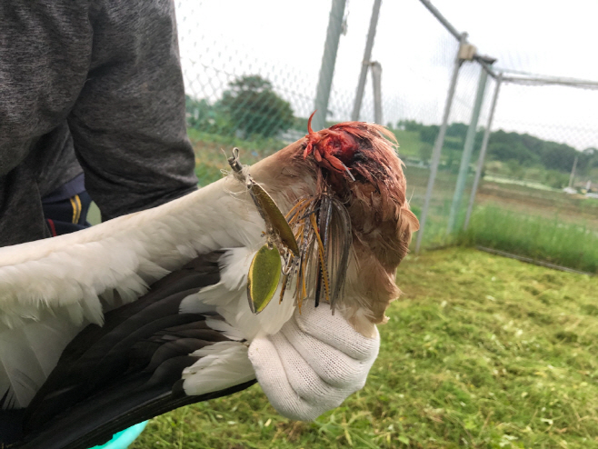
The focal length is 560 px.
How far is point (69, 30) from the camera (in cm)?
37.8
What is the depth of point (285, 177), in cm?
35.9
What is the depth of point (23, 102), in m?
0.38
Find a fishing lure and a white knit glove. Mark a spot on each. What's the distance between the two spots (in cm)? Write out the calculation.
Fishing lure: at (297, 246), depth ≈ 34.4 cm
White knit glove: at (313, 363), depth ≈ 37.1 cm
Gap in the image plane ≈ 7.9 cm
Depth gap = 37.1 - 34.4 = 2.7 cm
Total distance = √(gap in the image plane² + depth gap²) = √(7.9² + 2.7²) = 8.3 cm
